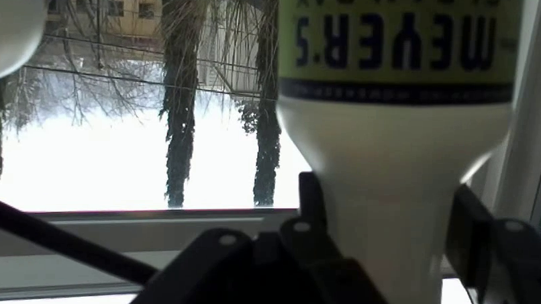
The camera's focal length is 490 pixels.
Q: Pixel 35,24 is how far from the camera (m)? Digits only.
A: 0.127
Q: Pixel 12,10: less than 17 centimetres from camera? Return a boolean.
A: True
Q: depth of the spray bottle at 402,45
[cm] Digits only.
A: 11.2
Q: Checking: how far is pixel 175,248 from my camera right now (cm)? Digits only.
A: 44.8
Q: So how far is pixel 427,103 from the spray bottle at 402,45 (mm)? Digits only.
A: 15
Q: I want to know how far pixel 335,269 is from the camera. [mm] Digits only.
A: 100
